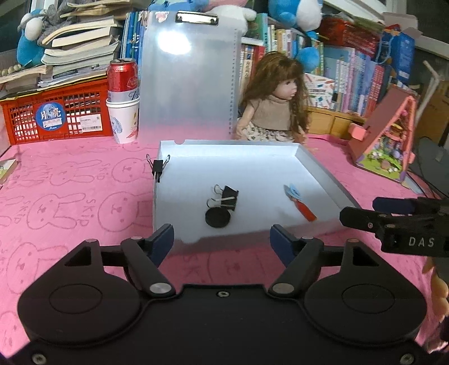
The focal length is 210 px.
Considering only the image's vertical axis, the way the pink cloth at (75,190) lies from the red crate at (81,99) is down.
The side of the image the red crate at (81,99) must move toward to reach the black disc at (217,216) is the right.
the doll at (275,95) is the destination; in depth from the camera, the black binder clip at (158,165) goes farther
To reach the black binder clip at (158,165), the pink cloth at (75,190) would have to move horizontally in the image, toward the right.
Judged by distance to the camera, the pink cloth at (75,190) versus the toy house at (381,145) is closer.
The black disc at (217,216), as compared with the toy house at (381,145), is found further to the left in the image.
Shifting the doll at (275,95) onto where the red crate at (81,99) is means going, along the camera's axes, 44.5 cm to the left, 0.3 cm down and 5.5 cm back.
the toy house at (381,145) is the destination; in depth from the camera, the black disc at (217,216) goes farther
